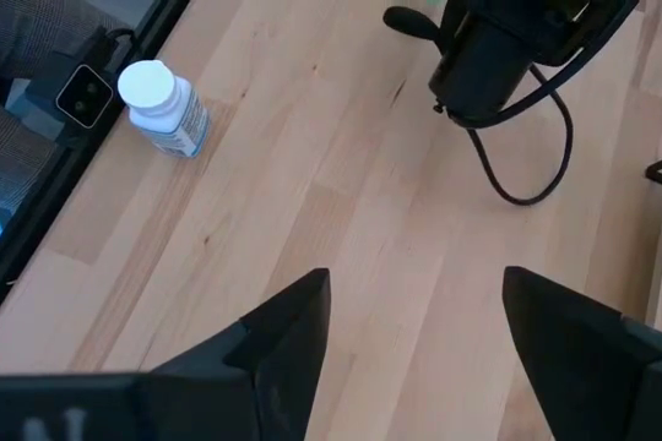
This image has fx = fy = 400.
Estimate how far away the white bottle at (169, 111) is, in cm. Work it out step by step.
Physical size ≈ 8.3 cm
Opposite edges: (126, 68), (201, 143)
Size in pixels = √((201 - 126)² + (143 - 68)²) = 106 px
Distance from the camera = focal length × physical size / size in pixels = 400 × 8.3 / 106 = 31.3 cm
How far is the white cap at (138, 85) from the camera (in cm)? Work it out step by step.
Physical size ≈ 4.0 cm
Opposite edges: (118, 85), (174, 85)
Size in pixels = 174 - 118 = 56 px
Distance from the camera = focal length × physical size / size in pixels = 400 × 4.0 / 56 = 28.6 cm
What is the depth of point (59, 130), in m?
0.36
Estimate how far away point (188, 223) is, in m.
0.36
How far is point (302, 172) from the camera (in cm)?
38.1
